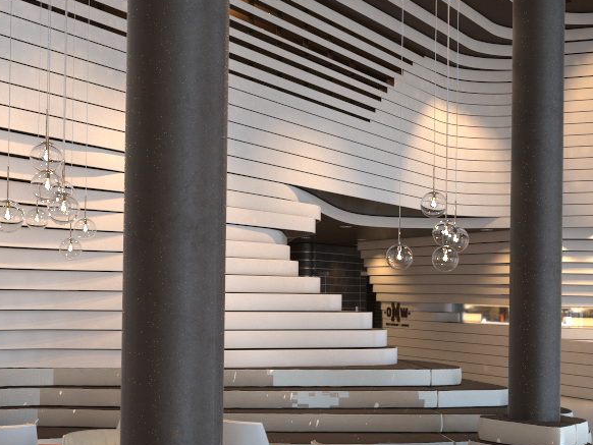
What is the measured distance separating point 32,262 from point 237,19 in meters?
3.66

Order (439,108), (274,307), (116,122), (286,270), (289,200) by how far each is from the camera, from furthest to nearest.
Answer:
(439,108)
(289,200)
(286,270)
(274,307)
(116,122)

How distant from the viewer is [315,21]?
11.2 m

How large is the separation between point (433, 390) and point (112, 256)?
3.27 m

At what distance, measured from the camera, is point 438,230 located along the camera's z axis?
5795 mm

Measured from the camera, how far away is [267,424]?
313 inches

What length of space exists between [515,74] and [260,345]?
3440 millimetres

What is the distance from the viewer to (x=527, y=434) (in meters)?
6.64

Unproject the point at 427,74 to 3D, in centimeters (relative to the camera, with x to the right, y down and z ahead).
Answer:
(196, -222, 1401)

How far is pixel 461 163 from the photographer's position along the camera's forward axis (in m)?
14.7

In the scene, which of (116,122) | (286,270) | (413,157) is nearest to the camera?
(116,122)

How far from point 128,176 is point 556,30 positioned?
15.6 feet

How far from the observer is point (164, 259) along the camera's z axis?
3085 mm

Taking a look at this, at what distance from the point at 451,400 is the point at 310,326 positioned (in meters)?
1.54

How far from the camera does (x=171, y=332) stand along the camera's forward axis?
10.1 feet

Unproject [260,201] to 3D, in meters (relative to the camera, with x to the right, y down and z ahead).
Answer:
(-0.40, -0.23, 9.97)

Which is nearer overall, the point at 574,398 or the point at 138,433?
the point at 138,433

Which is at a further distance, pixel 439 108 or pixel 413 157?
pixel 439 108

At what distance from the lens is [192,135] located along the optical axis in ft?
10.3

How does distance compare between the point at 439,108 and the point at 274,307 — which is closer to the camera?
the point at 274,307

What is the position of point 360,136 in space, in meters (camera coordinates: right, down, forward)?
(0.82, -1.12, 12.05)

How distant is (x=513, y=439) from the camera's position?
6.71 meters

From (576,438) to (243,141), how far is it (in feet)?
15.3
